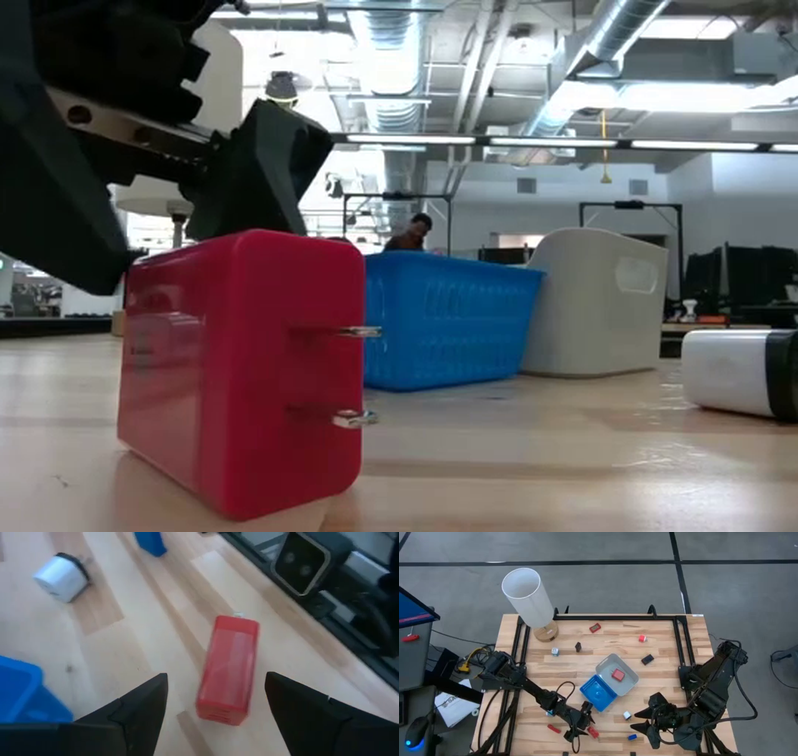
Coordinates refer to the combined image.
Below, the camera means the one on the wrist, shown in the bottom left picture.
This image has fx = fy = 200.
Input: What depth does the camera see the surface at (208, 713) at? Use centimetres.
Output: 11.7 centimetres.
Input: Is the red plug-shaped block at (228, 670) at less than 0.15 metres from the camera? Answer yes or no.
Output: Yes.
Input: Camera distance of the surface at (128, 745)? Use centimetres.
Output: Roughly 6.1 centimetres.
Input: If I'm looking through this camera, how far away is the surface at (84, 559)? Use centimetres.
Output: Approximately 23.0 centimetres.
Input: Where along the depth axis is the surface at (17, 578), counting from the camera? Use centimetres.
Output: About 21.7 centimetres from the camera.
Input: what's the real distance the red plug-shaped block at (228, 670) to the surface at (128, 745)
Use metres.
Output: Estimated: 0.061 metres.
